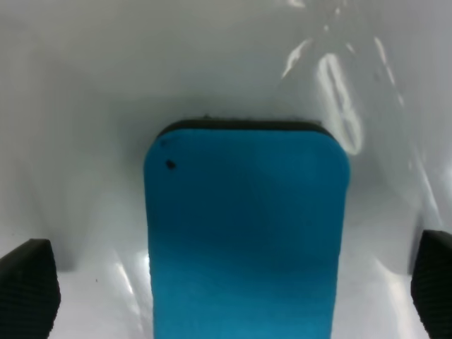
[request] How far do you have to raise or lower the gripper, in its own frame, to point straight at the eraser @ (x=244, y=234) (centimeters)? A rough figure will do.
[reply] 2 cm up
